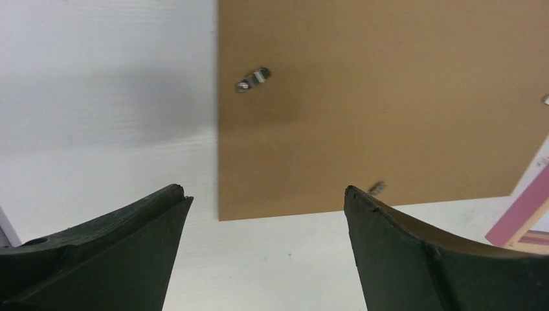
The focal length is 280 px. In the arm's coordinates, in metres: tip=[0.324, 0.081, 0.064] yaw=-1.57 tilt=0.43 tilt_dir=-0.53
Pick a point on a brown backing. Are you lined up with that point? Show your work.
Brown backing: pixel (397, 102)
Where the gripper would land: (248, 145)
Offset right in the image ≈ 0.111 m
Offset up in the image ≈ 0.024 m
Image right, in the arm's axes = (cos(yaw), sin(yaw)) = (cos(-1.57), sin(-1.57)) = (0.001, -1.000)
Image up, in the arm's axes = (-sin(yaw), cos(yaw)) = (1.000, 0.001)
Move = offset right · image right + offset up · image up = 0.111 · (0.001, -1.000) + 0.024 · (1.000, 0.001) = (0.024, -0.111) m
Goal = tip + move = (0.324, 0.081) + (0.024, -0.111) = (0.348, -0.030) m
Distance to move = √(0.024² + (-0.111)²) = 0.114 m
Lined up (within 0.02 m)? 0.114 ≥ 0.02, so no
